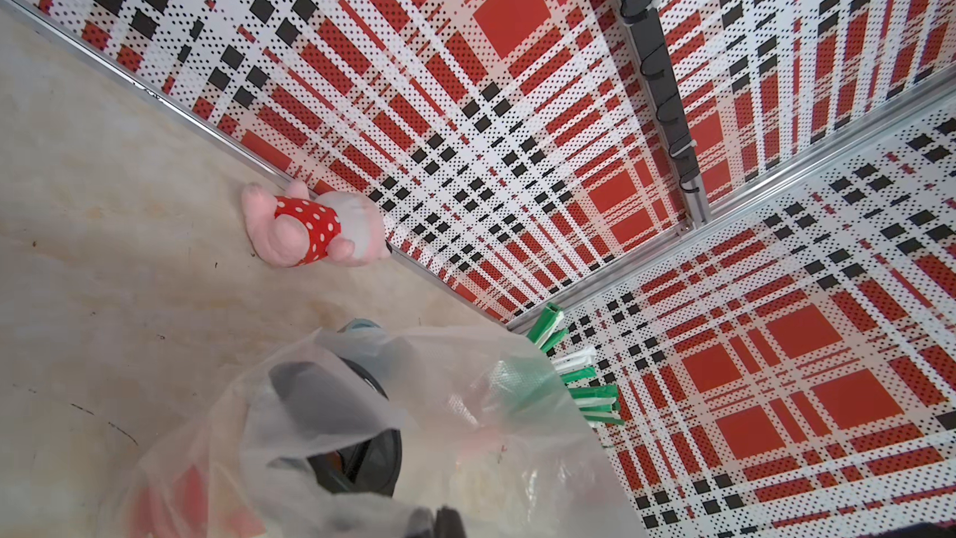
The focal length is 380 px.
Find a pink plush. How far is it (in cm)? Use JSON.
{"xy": [300, 229], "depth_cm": 38.4}
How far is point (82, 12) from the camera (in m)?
0.39
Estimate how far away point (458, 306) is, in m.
0.77
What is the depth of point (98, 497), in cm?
23.8
